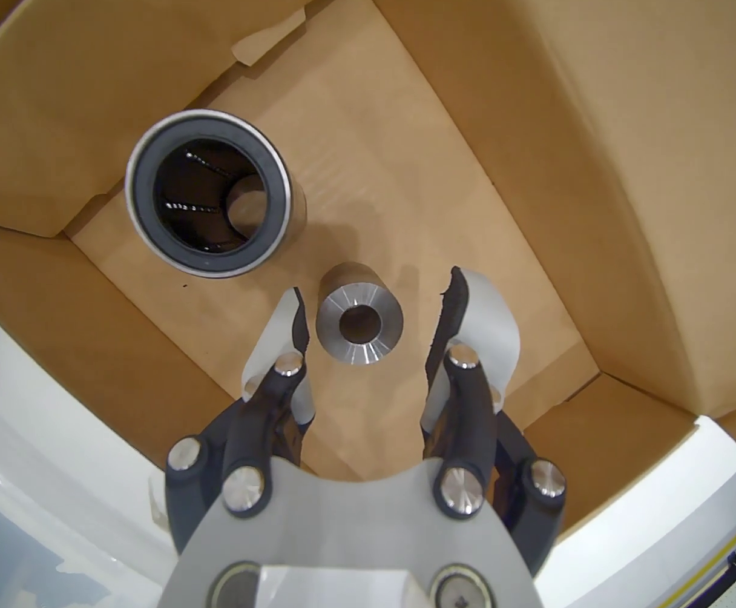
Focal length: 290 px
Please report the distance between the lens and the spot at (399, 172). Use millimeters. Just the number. 150
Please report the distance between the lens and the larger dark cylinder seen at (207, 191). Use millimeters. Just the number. 121
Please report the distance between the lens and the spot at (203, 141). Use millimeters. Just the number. 83
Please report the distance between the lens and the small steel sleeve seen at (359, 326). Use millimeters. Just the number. 121
